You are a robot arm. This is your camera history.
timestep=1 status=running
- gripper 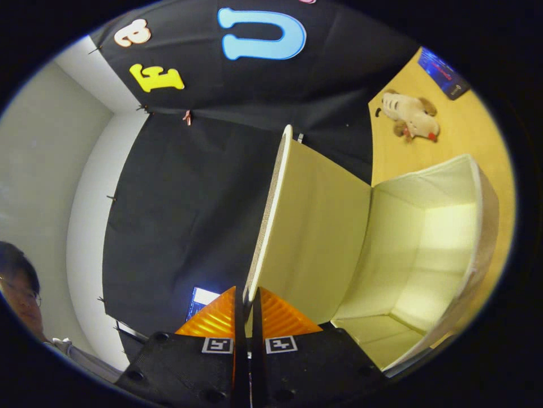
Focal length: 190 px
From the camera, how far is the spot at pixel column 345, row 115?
Approx. 859 mm.
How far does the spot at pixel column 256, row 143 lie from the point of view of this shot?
Approx. 1063 mm.
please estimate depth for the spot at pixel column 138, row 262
Approx. 933 mm.
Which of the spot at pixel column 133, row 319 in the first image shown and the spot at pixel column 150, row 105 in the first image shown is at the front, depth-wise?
The spot at pixel column 133, row 319 in the first image shown.
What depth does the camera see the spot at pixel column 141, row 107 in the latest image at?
Approx. 1105 mm.
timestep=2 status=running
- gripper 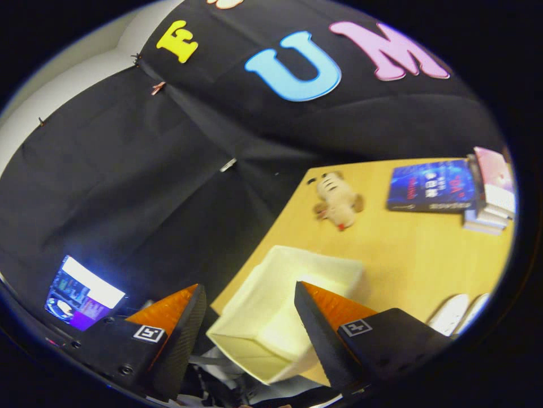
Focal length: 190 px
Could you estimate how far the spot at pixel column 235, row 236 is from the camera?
Approx. 1086 mm.
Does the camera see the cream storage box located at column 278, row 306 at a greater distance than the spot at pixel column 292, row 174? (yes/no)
No.
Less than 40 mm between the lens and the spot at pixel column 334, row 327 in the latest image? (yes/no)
No.
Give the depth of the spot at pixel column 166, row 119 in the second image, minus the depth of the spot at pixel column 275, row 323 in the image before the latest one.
807 mm.
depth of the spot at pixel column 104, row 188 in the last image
Approx. 661 mm.
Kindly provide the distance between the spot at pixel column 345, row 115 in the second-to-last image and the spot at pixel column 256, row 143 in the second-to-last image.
Approx. 564 mm.
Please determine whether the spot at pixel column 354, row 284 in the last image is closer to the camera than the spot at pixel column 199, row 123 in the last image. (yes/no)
Yes.
